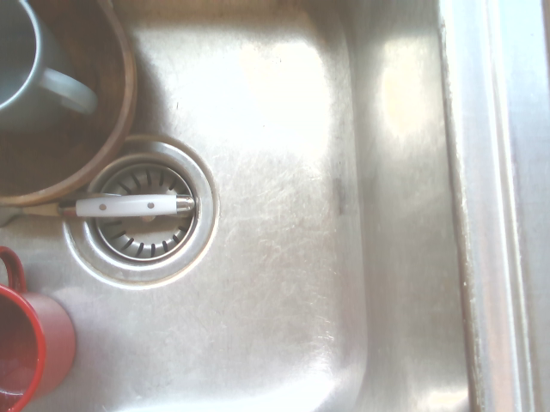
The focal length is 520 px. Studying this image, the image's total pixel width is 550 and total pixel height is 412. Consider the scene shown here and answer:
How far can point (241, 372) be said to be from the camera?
37.9 cm

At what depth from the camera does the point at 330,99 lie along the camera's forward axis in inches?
15.49

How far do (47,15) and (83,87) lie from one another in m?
0.073

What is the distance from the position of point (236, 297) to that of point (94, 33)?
21.6 centimetres

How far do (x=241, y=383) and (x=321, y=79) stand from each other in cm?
23.3

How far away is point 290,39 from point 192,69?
0.254ft

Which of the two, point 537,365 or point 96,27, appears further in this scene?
point 96,27

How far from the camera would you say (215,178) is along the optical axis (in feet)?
1.281

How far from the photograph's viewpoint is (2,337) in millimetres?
361

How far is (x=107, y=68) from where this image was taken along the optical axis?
378mm

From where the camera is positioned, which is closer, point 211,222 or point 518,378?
point 518,378

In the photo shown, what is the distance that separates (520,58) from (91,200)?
0.952ft

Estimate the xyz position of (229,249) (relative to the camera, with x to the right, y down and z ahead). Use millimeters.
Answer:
(-35, 36, 387)

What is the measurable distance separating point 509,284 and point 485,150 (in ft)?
0.170

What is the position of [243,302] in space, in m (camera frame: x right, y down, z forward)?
(-0.024, 0.074, 0.383)

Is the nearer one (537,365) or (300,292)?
(537,365)

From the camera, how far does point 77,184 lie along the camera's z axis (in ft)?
1.185

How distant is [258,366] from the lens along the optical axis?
0.380 meters

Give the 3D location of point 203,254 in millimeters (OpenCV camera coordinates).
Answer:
(-54, 39, 387)

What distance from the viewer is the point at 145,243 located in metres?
0.394

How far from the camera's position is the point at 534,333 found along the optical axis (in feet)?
0.636
